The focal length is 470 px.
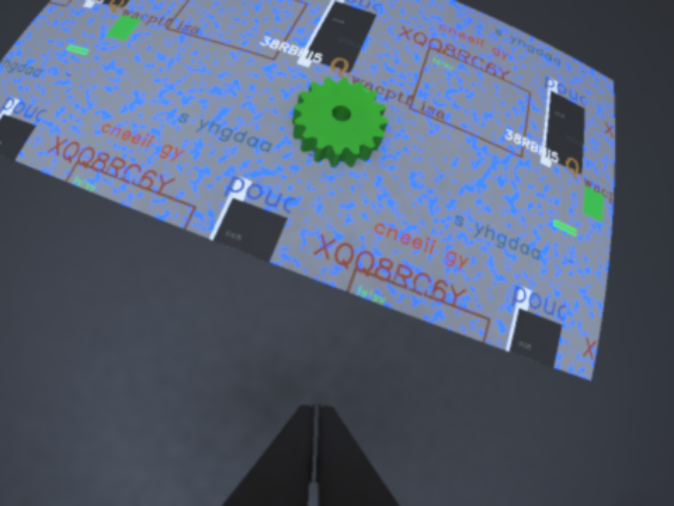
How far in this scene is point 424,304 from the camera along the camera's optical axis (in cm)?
24.9

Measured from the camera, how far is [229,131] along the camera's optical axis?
263 mm

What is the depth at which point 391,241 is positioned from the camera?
0.257 metres

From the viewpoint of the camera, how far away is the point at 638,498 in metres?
0.232

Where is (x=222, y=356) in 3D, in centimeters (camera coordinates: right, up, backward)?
(-5.7, -5.2, -22.5)

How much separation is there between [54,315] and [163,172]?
0.331ft

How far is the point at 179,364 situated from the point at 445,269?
152 millimetres

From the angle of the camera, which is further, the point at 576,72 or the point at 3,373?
the point at 576,72

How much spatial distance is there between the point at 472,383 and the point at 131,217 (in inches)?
8.18

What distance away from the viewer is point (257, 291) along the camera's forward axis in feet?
0.781

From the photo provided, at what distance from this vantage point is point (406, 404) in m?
0.232

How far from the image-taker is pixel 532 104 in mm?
307

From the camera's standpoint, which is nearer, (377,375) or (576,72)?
(377,375)

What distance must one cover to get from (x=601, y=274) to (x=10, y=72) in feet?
1.401

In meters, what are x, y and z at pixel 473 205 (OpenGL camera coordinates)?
(0.083, 0.028, -0.272)

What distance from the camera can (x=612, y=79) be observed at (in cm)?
33.6

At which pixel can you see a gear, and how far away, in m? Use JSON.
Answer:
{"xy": [332, 132], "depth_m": 0.254}
